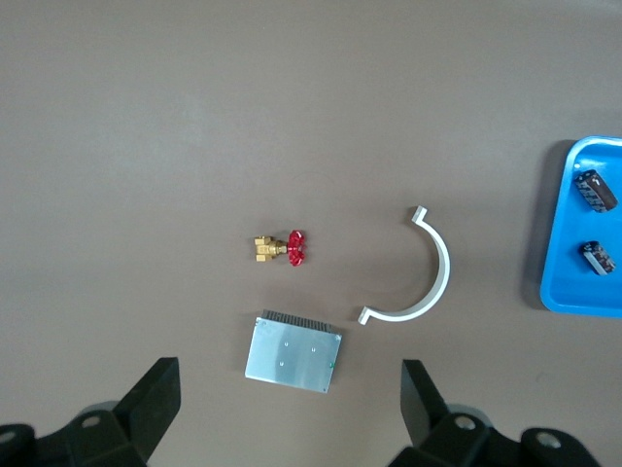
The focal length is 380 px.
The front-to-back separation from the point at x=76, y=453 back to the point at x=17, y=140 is forty-six centimetres.
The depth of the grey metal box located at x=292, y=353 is fifty-seven centimetres.
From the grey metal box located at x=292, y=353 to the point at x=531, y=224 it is forty-two centimetres.
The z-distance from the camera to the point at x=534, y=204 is fifty-seven centimetres.
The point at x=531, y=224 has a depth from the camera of fifty-eight centimetres.
